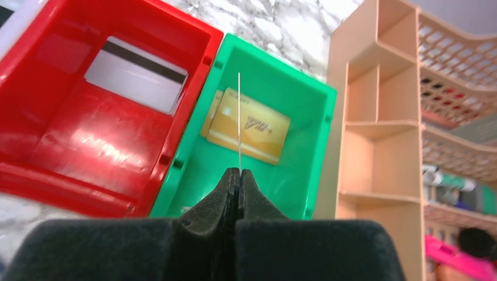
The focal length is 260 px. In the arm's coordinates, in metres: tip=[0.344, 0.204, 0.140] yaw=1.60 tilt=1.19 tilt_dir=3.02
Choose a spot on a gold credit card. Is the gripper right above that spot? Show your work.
Gold credit card: pixel (264, 124)
Spot straight below the gripper: (205, 192)
Error right in the picture ≈ 0.065 m
Error up in the picture ≈ 0.079 m
Picture right, in the arm's axes = (cos(yaw), sin(yaw)) = (cos(1.60), sin(1.60)) = (-0.029, 1.000)
Picture up, in the arm's axes = (-sin(yaw), cos(yaw)) = (-1.000, -0.029)
Move = error right × picture right + error up × picture up = 0.065 × (-0.029, 1.000) + 0.079 × (-1.000, -0.029) = (-0.081, 0.063) m
New position = tip + move = (0.344, 0.204) + (-0.081, 0.063) = (0.263, 0.267) m
Length of the move = √((-0.081)² + 0.063²) = 0.103 m
Lined up (within 0.02 m)? 0.103 ≥ 0.02, so no
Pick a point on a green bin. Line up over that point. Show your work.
Green bin: pixel (275, 84)
Spot straight below the gripper: (205, 192)
Error right in the picture ≈ 0.057 m
Error up in the picture ≈ 0.104 m
Picture right, in the arm's axes = (cos(yaw), sin(yaw)) = (cos(1.60), sin(1.60)) = (-0.029, 1.000)
Picture up, in the arm's axes = (-sin(yaw), cos(yaw)) = (-1.000, -0.029)
Move = error right × picture right + error up × picture up = 0.057 × (-0.029, 1.000) + 0.104 × (-1.000, -0.029) = (-0.106, 0.054) m
New position = tip + move = (0.344, 0.204) + (-0.106, 0.054) = (0.238, 0.258) m
Length of the move = √((-0.106)² + 0.054²) = 0.119 m
Lined up before the move (within 0.02 m)? 0.119 ≥ 0.02, so no
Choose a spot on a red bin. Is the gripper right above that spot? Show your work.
Red bin: pixel (88, 140)
Spot straight below the gripper: (205, 192)
Error right in the picture ≈ -0.109 m
Error up in the picture ≈ 0.045 m
Picture right, in the arm's axes = (cos(yaw), sin(yaw)) = (cos(1.60), sin(1.60)) = (-0.029, 1.000)
Picture up, in the arm's axes = (-sin(yaw), cos(yaw)) = (-1.000, -0.029)
Move = error right × picture right + error up × picture up = -0.109 × (-0.029, 1.000) + 0.045 × (-1.000, -0.029) = (-0.042, -0.110) m
New position = tip + move = (0.344, 0.204) + (-0.042, -0.110) = (0.302, 0.094) m
Length of the move = √((-0.042)² + (-0.110)²) = 0.118 m
Lined up (within 0.02 m)? 0.118 ≥ 0.02, so no
